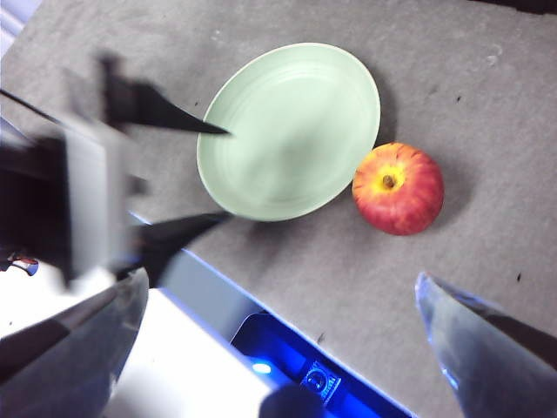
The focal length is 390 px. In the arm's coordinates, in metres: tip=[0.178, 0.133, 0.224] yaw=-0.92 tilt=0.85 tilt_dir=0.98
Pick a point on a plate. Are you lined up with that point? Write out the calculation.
Plate: at (291, 131)
Where the gripper would land if lowered vertically: (375, 343)
Gap right in the picture ≈ -0.069 m
Gap up in the picture ≈ 0.217 m
Picture right, in the arm's axes = (cos(yaw), sin(yaw)) = (cos(-0.92), sin(-0.92)) = (0.606, -0.796)
Picture up, in the arm's axes = (-sin(yaw), cos(yaw)) = (0.796, 0.606)
Move = gap right * picture right + gap up * picture up = -0.069 * (0.606, -0.796) + 0.217 * (0.796, 0.606) = (0.131, 0.186) m
Goal = tip + move = (0.178, 0.133) + (0.131, 0.186) = (0.309, 0.319) m
Distance to move = sqrt(0.131^2 + 0.186^2) = 0.228 m
Lined up (within 0.02 m)? 0.228 >= 0.02, so no
